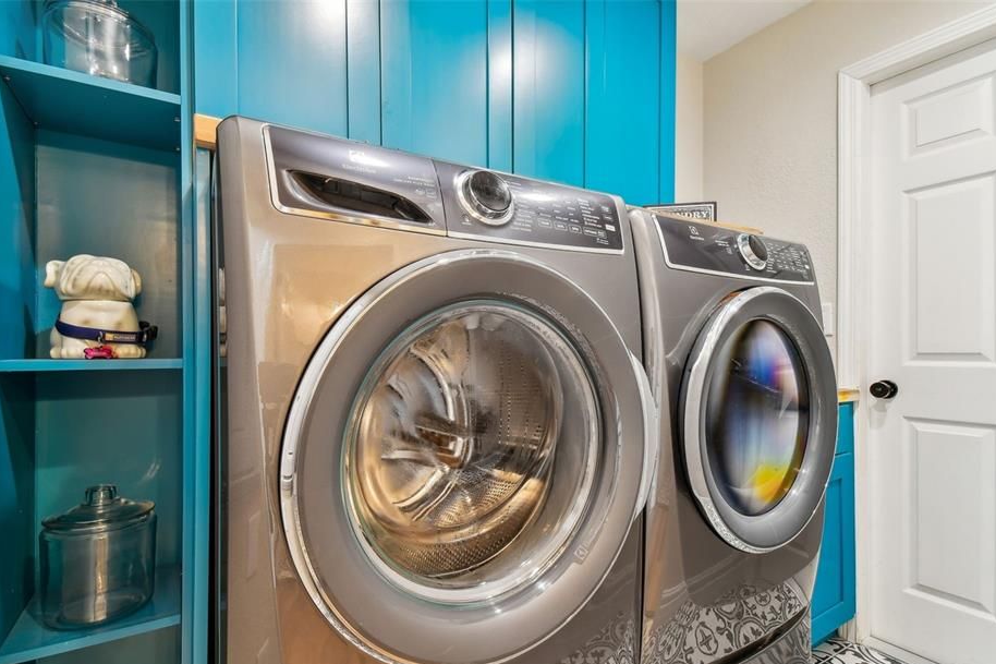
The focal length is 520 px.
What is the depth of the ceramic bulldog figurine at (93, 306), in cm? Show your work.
Opposite edges: (50, 334), (156, 334)
True size ≈ 18.7 cm
Size in the image = 156 - 50 = 106 px
Depth = focal length * true size / size in the image = 520 * 18.7 / 106 = 91.7 cm
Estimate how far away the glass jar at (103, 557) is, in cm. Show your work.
Opposite edges: (96, 484), (96, 626)
True size ≈ 24.4 cm
Size in the image = 626 - 484 = 142 px
Depth = focal length * true size / size in the image = 520 * 24.4 / 142 = 89.4 cm
